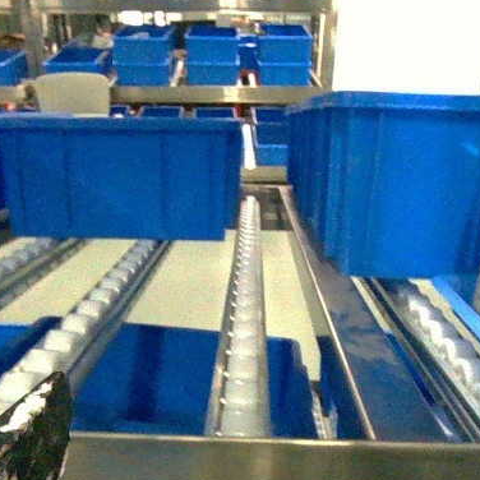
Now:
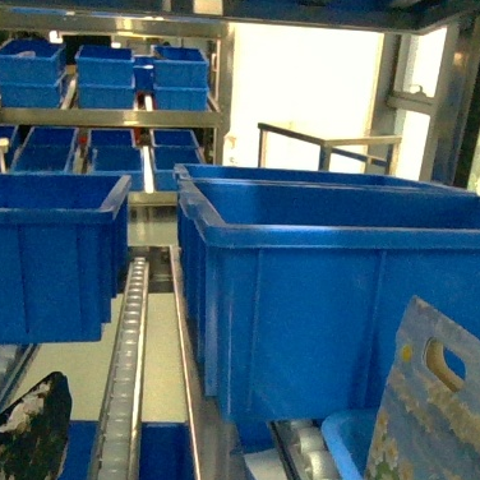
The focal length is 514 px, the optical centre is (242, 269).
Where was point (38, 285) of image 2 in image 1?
[175, 186]
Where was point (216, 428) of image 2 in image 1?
[335, 278]
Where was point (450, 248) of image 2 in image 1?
out of view
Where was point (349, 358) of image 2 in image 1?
[458, 221]
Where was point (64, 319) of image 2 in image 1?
[194, 219]
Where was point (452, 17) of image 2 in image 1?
out of view
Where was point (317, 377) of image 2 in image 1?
[427, 238]
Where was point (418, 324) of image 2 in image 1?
out of view
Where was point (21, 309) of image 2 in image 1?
[159, 208]
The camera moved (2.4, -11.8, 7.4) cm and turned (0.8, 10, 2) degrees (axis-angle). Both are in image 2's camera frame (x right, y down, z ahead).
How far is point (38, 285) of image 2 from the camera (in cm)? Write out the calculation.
Same point in image 1: (175, 186)
Lens distortion: small
With the camera's turn undone = (175, 186) rotated by (-0.8, -10, -2) degrees = (78, 194)
Shift in y = 194 - 285 = -91 px
Pixels from centre = 194 - 269 = -75 px
Depth = (focal length · move down - pixels from centre · move ahead) / shift = (514 · (-11.8) - (-75) · 7.4) / (-91) = (-6065.2 - (-555)) / (-91) = -5510.2 / (-91) = 60.6 cm
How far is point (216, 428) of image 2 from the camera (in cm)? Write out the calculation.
Same point in image 1: (335, 278)
Lens distortion: small
With the camera's turn undone = (335, 278) rotated by (-0.8, -10, -2) degrees = (245, 283)
Shift in y = 283 - 428 = -145 px
Pixels from centre = 283 - 269 = 14 px
Depth = (focal length · move down - pixels from centre · move ahead) / shift = (514 · (-11.8) - 14 · 7.4) / (-145) = (-6065.2 - 103.6) / (-145) = -6168.8 / (-145) = 42.5 cm
